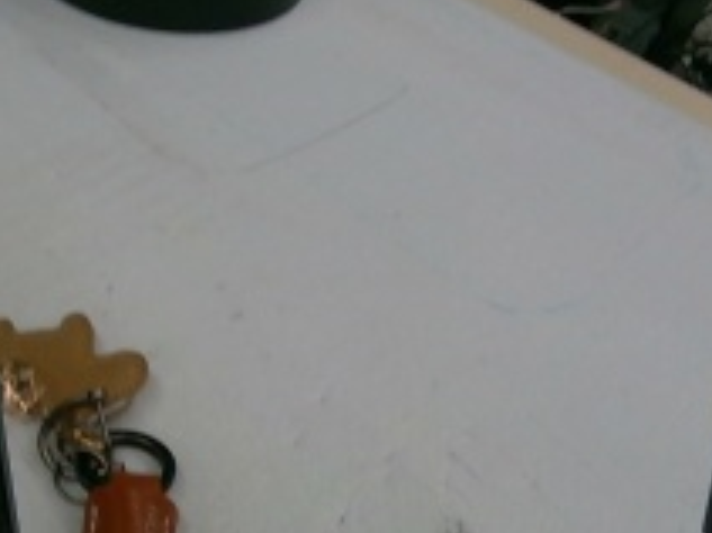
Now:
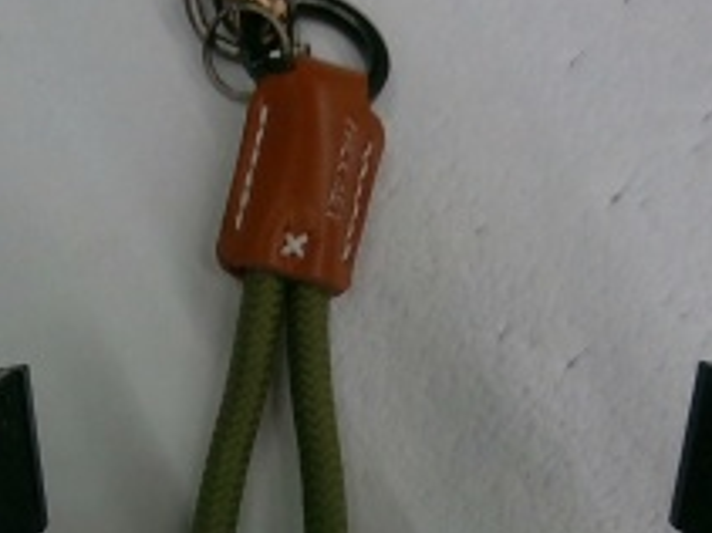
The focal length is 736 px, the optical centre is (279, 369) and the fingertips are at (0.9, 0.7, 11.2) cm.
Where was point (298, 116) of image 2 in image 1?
[118, 508]
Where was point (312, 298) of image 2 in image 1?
out of view
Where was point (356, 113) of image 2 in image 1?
[155, 500]
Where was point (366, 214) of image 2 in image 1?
out of view
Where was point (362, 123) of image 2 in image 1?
[160, 505]
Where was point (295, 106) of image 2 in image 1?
[115, 502]
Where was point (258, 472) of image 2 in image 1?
out of view
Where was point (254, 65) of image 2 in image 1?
[87, 482]
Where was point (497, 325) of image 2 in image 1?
out of view
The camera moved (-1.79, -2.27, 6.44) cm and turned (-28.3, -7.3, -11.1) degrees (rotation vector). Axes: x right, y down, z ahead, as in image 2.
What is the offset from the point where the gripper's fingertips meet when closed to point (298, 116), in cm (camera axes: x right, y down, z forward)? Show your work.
Match in image 1: (118, 508)
Lens distortion: small
Corrected for the turn = (118, 508) rotated by (28.3, 7.3, 11.1) degrees = (223, 112)
Shift in x = 223 - 298 = -75 px
Pixels from centre = 223 - 279 = -56 px
Depth = (focal length * move right - pixels from centre * move ahead) / shift = (736 * (-1.79) - (-56) * 6.44) / (-75) = (-1317.44 - (-360.64)) / (-75) = -956.8 / (-75) = 12.8 cm
Right of the camera = (x - centre x) * depth / focal length = (298 - 279) * 12.8 / 736 = 0.3 cm
Down from the camera = (y - centre y) * depth / focal length = (116 - 369) * 12.8 / 736 = -4.4 cm
From the fingertips = (right, down, depth) - fingertips = (0.3, -4.4, 12.8) - (0.9, 0.7, 11.2) = (-0.6, -5.1, 1.6) cm
Is that point where the fingertips would close? no
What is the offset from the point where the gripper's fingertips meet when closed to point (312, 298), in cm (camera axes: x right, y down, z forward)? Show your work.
Match in image 1: out of view, so can't triangulate
Estimated depth ~ 12.2 cm
Right of the camera = (x - centre x) * depth / focal length = (312 - 279) * 12.2 / 736 = 0.5 cm
Down from the camera = (y - centre y) * depth / focal length = (298 - 369) * 12.2 / 736 = -1.2 cm
From the fingertips = (right, down, depth) - fingertips = (0.5, -1.2, 12.2) - (0.9, 0.7, 11.2) = (-0.4, -1.9, 1.0) cm
Is that point where the fingertips would close? maybe
